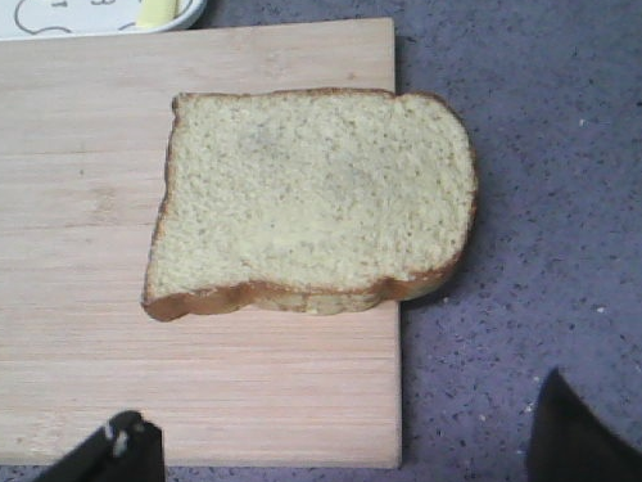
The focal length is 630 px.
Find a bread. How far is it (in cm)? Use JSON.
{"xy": [322, 202], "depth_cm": 27.7}
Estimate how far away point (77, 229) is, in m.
0.305
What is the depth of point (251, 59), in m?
0.345
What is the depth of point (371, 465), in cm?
24.8
